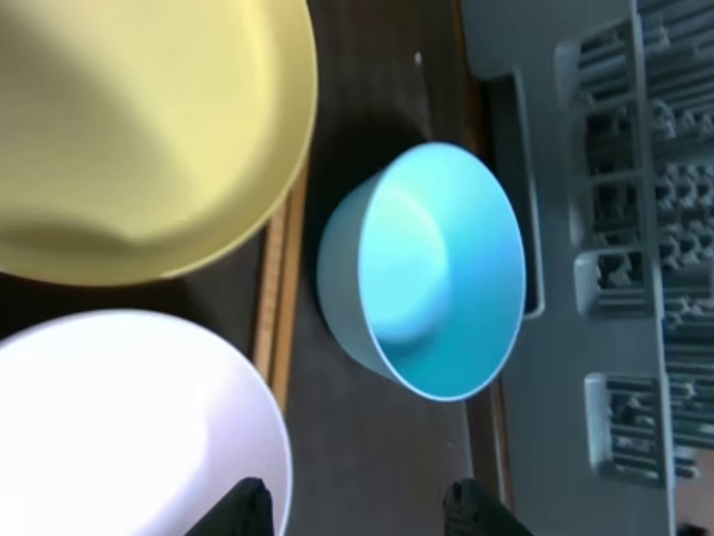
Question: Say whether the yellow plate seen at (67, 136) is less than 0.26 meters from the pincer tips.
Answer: yep

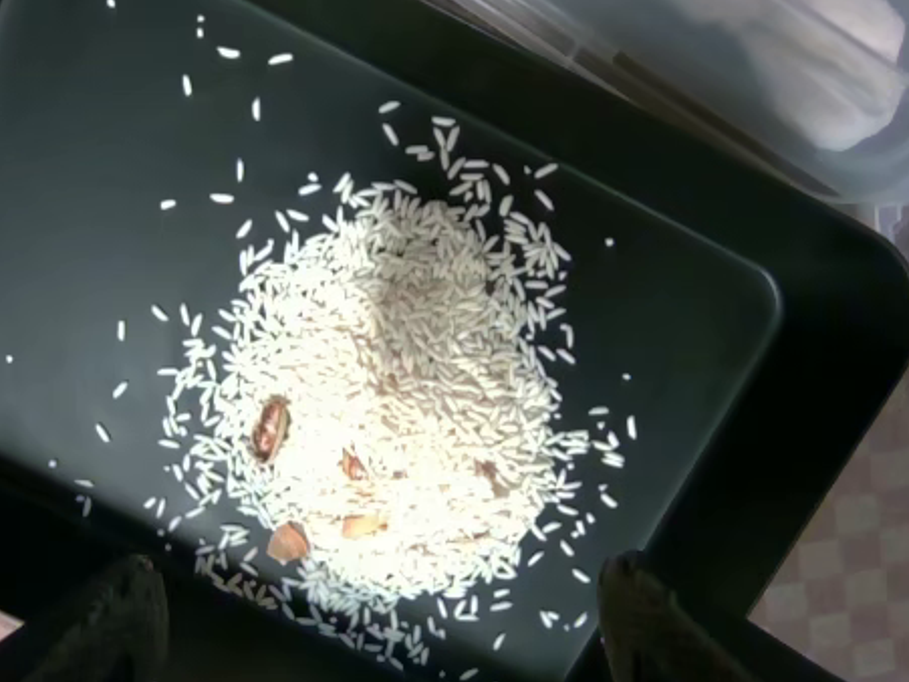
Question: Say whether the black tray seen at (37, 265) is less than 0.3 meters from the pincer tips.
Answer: yep

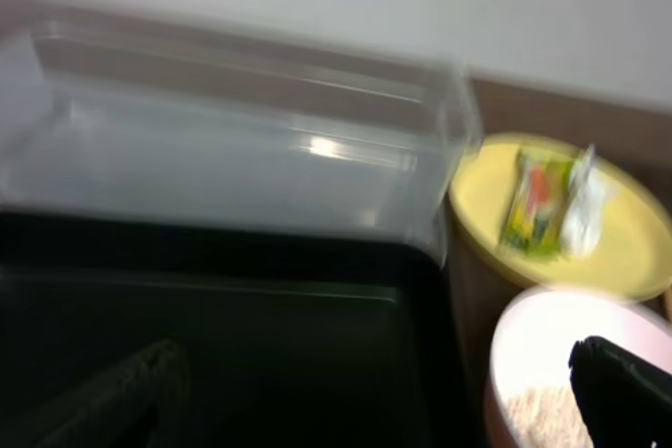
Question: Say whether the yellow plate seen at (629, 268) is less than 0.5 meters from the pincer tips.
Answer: yep

